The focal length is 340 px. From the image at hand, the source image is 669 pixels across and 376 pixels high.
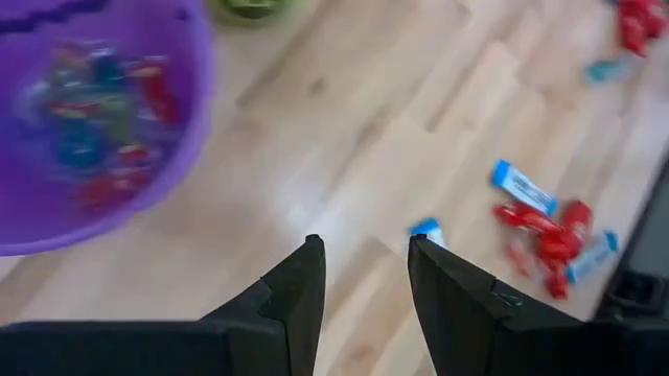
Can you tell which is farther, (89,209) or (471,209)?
(471,209)

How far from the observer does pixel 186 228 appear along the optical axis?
292mm

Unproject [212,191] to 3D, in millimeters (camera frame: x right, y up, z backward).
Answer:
(-111, 0, -300)

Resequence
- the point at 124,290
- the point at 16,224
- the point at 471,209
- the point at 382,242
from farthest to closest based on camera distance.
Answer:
the point at 471,209, the point at 382,242, the point at 124,290, the point at 16,224

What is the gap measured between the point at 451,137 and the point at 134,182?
1.026ft

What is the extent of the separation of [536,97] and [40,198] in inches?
19.88

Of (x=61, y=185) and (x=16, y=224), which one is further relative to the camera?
(x=61, y=185)

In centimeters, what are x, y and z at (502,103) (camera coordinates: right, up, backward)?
(19.7, 10.5, -40.2)

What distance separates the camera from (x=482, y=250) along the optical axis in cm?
38.3

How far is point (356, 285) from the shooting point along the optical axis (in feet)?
1.104

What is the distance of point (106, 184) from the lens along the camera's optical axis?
0.852 ft

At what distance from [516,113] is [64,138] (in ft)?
1.492

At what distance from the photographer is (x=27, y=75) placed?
0.248m

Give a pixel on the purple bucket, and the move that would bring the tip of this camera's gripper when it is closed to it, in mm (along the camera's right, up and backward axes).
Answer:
[94,124], offset (-198, 71, -149)

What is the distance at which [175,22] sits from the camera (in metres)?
0.210

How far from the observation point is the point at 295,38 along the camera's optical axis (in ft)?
1.078

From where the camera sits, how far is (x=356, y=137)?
343 mm

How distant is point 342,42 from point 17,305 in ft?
1.164
